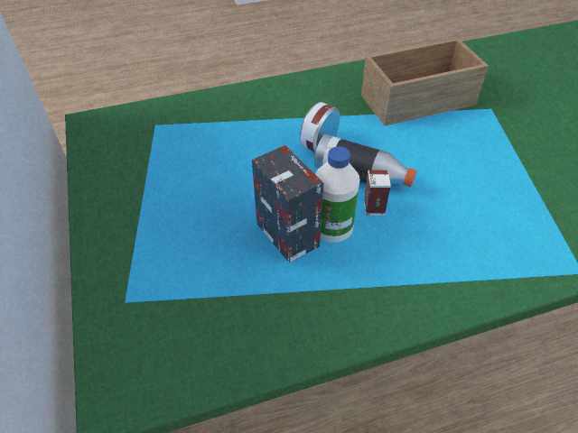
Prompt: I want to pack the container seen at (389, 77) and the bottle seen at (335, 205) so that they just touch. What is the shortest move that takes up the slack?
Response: 24.3 cm

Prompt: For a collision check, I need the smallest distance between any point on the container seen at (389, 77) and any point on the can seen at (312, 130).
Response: 9.6 cm

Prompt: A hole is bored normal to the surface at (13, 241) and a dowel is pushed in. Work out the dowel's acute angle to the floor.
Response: 0°

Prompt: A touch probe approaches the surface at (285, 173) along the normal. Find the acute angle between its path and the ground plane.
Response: 90°

